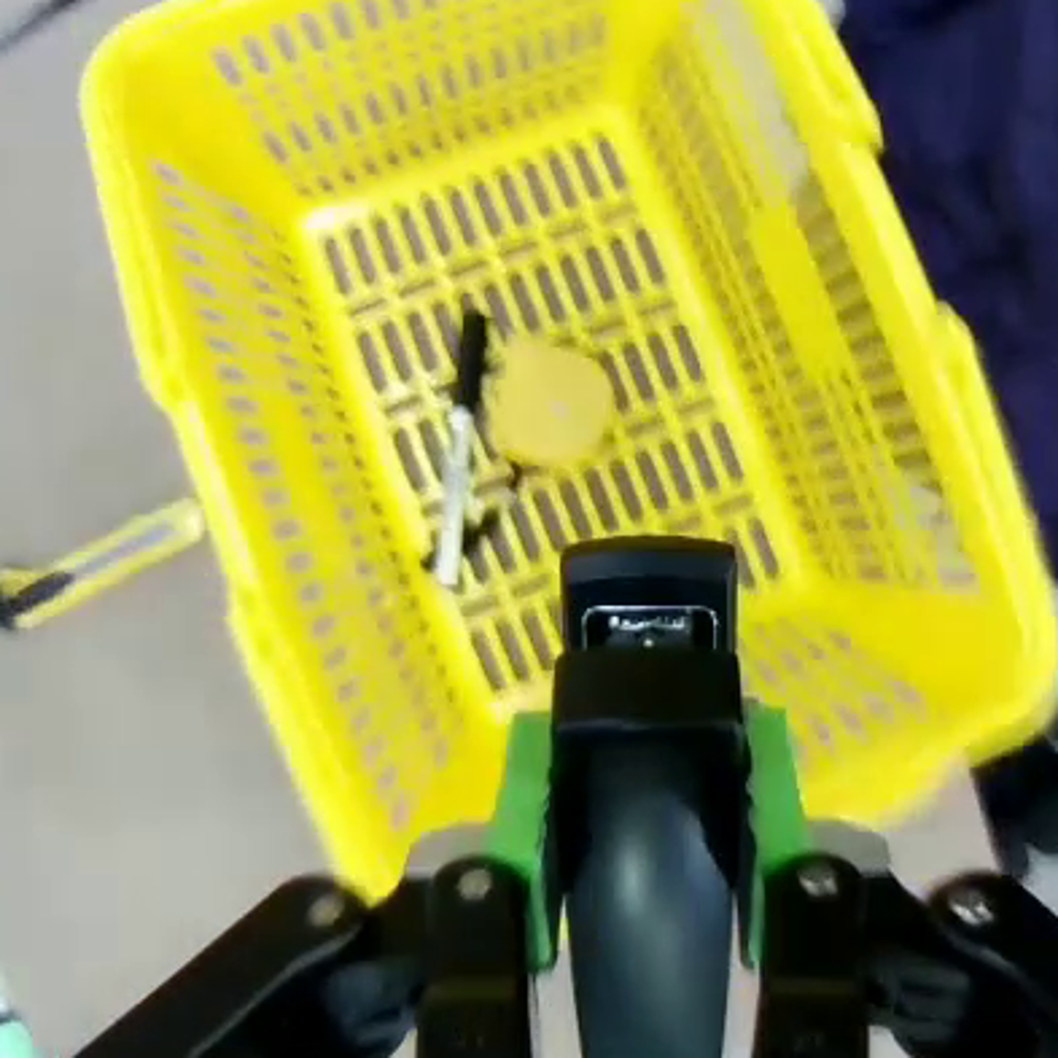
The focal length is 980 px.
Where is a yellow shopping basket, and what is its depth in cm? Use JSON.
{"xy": [542, 87], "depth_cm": 45.1}
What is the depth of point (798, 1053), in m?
0.08
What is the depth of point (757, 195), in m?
0.39
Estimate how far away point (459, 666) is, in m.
0.48
